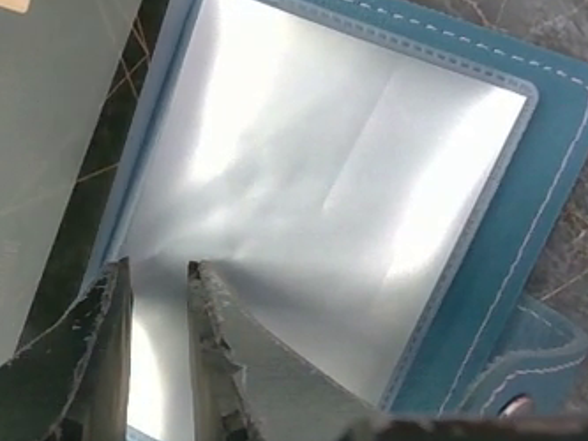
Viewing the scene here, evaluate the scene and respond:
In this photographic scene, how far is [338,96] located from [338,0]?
0.058 feet

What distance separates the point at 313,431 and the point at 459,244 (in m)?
0.082

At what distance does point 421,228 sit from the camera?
147mm

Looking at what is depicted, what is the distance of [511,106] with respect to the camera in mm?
143

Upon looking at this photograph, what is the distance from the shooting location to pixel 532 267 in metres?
0.150

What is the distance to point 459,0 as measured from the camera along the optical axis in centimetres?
14.2

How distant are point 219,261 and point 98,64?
0.145 ft

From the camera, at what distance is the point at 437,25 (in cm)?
14.2

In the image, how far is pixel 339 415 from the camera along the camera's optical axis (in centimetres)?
7.8

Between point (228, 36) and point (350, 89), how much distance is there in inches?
0.95

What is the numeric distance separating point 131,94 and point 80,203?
2.3cm

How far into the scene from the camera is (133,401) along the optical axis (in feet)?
0.509

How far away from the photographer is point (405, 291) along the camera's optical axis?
150mm

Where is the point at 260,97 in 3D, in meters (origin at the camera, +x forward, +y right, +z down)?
(0.141, -0.007, -0.023)

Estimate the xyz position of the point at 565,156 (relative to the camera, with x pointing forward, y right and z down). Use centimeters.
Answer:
(14.6, 4.8, -1.2)

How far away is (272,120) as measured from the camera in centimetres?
14.2

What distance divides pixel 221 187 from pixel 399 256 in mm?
36

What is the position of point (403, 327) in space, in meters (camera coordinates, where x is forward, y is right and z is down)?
(0.152, 0.020, 0.020)
